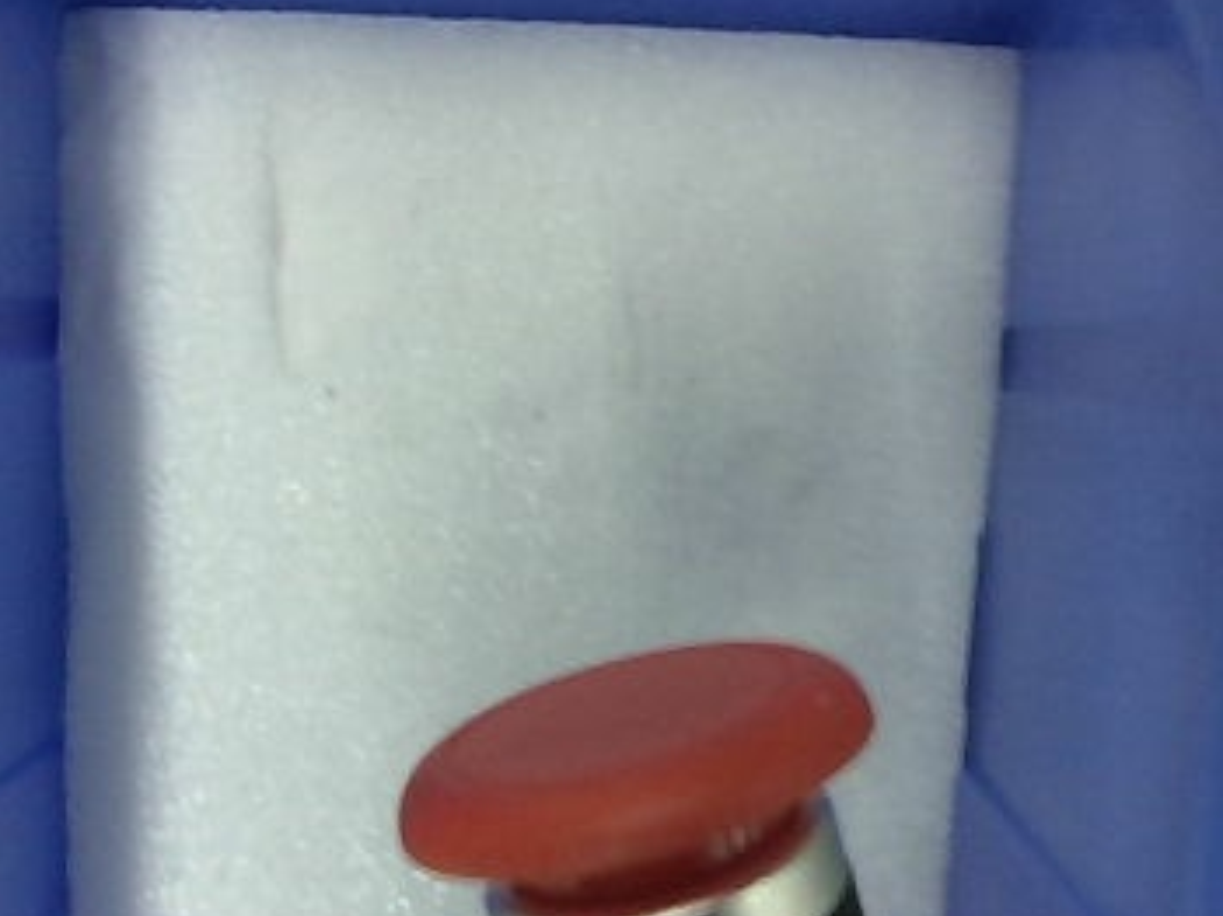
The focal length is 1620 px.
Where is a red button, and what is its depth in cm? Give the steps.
Location: (648, 777)
Edges: (404, 842), (871, 725)
Span in pixels = √((871 - 404)² + (842 - 725)²) = 481 px
True span ≈ 4.4 cm
Depth = focal length · true span / span in pixels = 1620 · 4.4 / 481 = 14.8 cm
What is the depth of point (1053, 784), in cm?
25.6
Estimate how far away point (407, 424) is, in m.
0.295
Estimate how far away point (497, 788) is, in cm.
14.2
